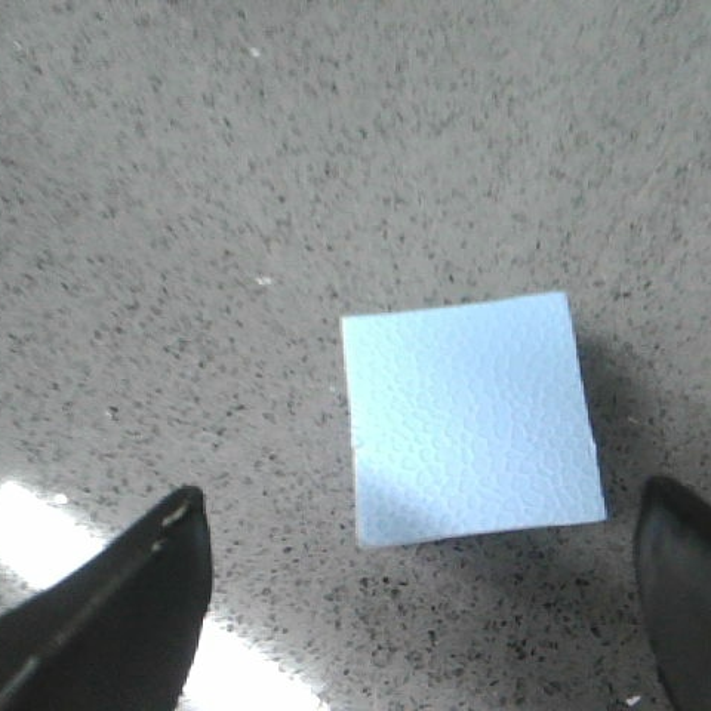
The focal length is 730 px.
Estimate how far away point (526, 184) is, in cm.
26.8
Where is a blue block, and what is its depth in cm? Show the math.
Pixel: (473, 436)
Edges: (351, 433), (585, 406)
Size in the image = √((585 - 351)² + (433 - 406)²) = 236 px
Physical size ≈ 5.9 cm
Depth = focal length × physical size / size in the image = 730 × 5.9 / 236 = 18.2 cm
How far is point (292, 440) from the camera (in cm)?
24.1
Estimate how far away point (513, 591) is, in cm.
22.9
